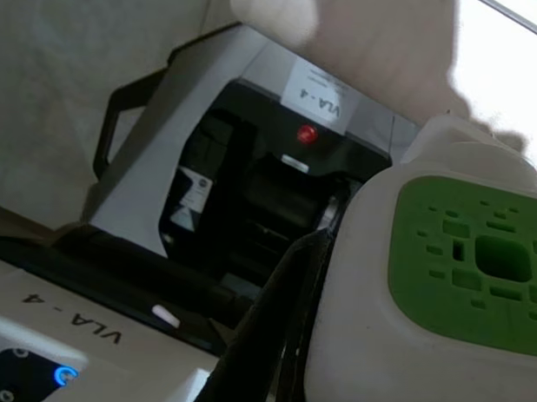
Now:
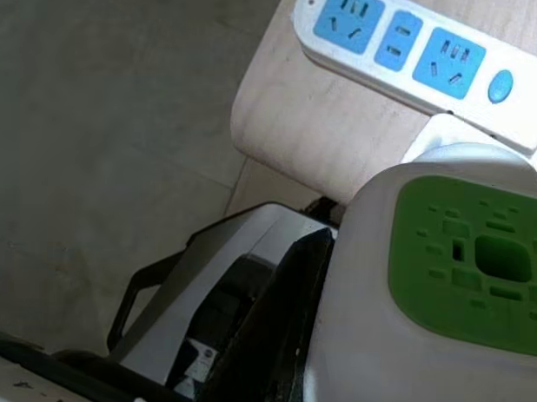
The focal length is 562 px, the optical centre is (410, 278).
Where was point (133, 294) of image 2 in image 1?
[114, 116]
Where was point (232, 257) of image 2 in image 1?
[222, 81]
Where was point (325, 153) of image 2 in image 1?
[353, 43]
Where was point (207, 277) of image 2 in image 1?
[194, 103]
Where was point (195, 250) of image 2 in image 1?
[179, 70]
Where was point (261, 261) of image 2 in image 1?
[256, 88]
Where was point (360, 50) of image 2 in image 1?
out of view
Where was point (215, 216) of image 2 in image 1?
[193, 18]
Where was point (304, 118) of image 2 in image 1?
out of view
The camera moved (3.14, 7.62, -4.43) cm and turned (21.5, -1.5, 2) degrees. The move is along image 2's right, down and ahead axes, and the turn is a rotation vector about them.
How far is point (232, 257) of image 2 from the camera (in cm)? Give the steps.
Match in image 1: (222, 81)
Lens distortion: small
Without the rotation = (222, 81) rotated by (-21.5, 1.5, -2) degrees = (245, 306)
Shift in y = 306 - 257 = 49 px
Pixels from centre = 306 - 278 = 28 px
Depth = (focal length * move down - pixels from centre * move ahead) / shift = (562 * 7.62 - 28 * (-4.43)) / 49 = (4282.44 - (-124.04)) / 49 = 4406.48 / 49 = 89.9 cm
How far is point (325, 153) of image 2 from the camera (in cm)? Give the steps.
Match in image 1: (353, 43)
Lens distortion: small
Without the rotation = (353, 43) rotated by (-21.5, 1.5, -2) degrees = (368, 268)
Shift in y = 268 - 153 = 115 px
Pixels from centre = 268 - 278 = -10 px
Depth = (focal length * move down - pixels from centre * move ahead) / shift = (562 * 7.62 - (-10) * (-4.43)) / 115 = (4282.44 - 44.3) / 115 = 4238.14 / 115 = 36.9 cm
